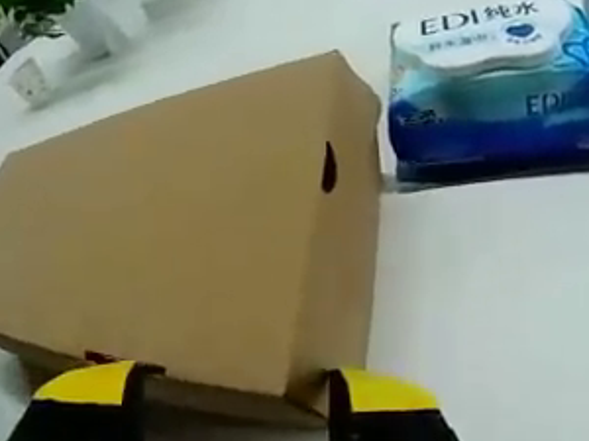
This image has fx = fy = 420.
Prompt: Is pixel (527, 63) less than 3.7 inches out from the lens?
Response: no

Prompt: Is pixel (531, 271) less than 4 inches out from the lens?
Response: no

Prompt: Is pixel (248, 245) less than 3.1 inches out from the lens?
Response: no

